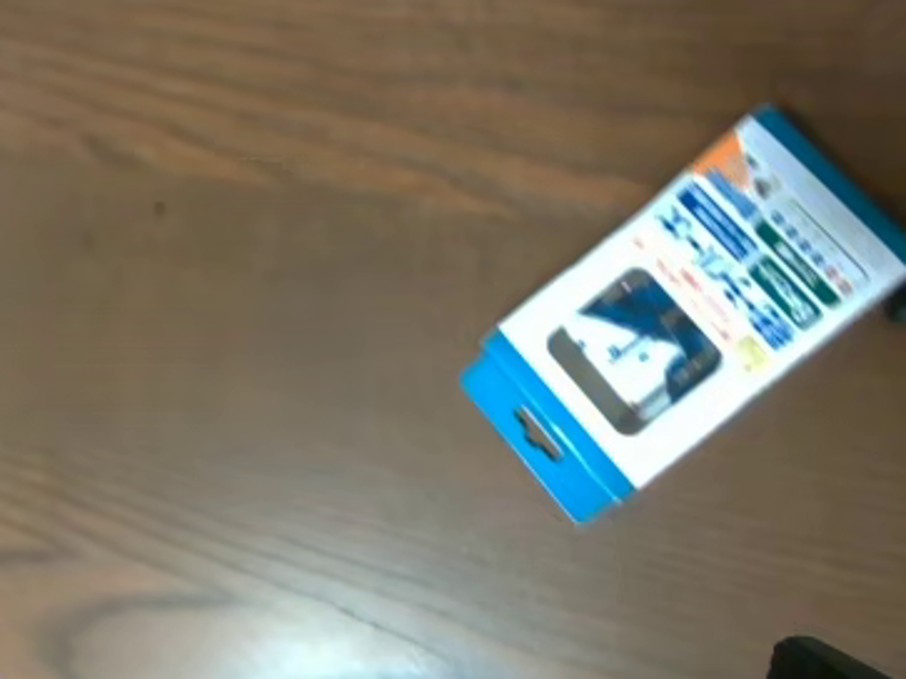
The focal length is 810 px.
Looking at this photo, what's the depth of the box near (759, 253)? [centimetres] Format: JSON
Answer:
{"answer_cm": 27.8}
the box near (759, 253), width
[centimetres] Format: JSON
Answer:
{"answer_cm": 7.5}
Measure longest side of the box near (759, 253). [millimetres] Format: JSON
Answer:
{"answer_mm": 147}
